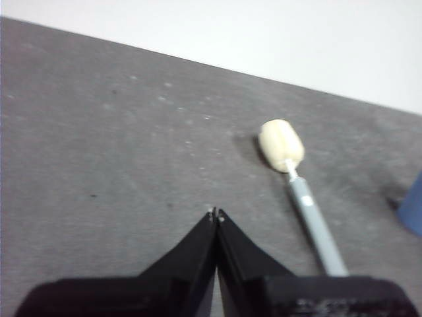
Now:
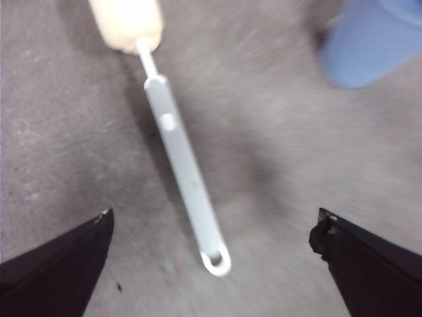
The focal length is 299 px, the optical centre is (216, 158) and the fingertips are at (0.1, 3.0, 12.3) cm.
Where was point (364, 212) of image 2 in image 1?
out of view
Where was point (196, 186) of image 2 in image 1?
[329, 241]
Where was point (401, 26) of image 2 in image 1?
out of view
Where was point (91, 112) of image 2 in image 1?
[249, 186]
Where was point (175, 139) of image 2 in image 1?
[312, 211]
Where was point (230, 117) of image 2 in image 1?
[340, 221]
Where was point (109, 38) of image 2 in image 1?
[274, 152]
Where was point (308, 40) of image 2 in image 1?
[385, 202]
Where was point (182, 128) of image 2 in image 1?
[317, 206]
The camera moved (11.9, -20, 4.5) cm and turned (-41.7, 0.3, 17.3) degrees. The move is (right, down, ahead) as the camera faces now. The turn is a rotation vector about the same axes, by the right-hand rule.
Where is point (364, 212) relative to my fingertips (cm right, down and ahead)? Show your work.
In image 1: out of view, so can't triangulate
Depth ≈ 26.3 cm
Right of the camera = (x - centre x) × depth / focal length = (364 - 216) × 26.3 / 299 = 13.0 cm
Down from the camera = (y - centre y) × depth / focal length = (212 - 158) × 26.3 / 299 = 4.7 cm
From the fingertips = (right, down, depth) - fingertips = (13.0, 4.7, 26.3) - (0.1, 3.0, 12.3) = (12.9, 1.7, 14.0) cm
Between the fingers? no
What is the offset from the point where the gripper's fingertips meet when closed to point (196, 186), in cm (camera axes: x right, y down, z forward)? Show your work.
In image 1: (329, 241)
Lens distortion: small
Corrected for the turn = (329, 241) rotated by (41.7, -0.3, -17.3) degrees = (326, -30)
Disparity in y = -30 - 186 = -216 px
Pixels from centre = -30 - 158 = -188 px
Depth = (focal length × move down - pixels from centre × move ahead) / disparity = (299 × (-20) - (-188) × 4.5) / (-216) = (-5980 - (-846)) / (-216) = -5134 / (-216) = 23.8 cm
Right of the camera = (x - centre x) × depth / focal length = (196 - 216) × 23.8 / 299 = -1.6 cm
Down from the camera = (y - centre y) × depth / focal length = (186 - 158) × 23.8 / 299 = 2.2 cm
From the fingertips = (right, down, depth) - fingertips = (-1.6, 2.2, 23.8) - (0.1, 3.0, 12.3) = (-1.7, -0.8, 11.5) cm
Between the fingers? no
